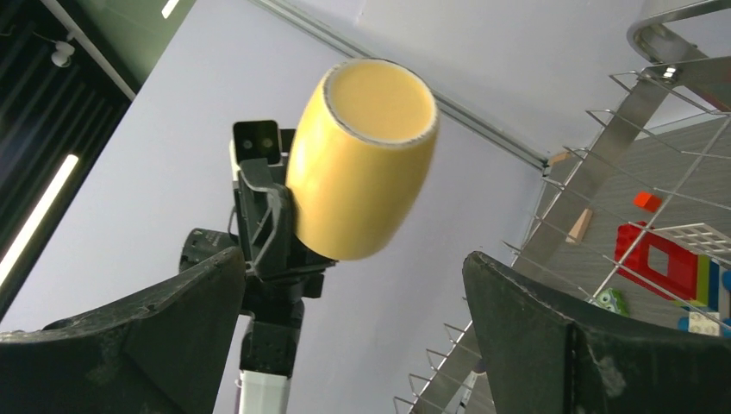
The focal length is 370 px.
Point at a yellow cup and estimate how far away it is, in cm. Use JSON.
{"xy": [361, 151], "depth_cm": 16.5}
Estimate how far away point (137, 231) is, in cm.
75.9
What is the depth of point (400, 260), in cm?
90.3
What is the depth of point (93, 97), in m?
2.41
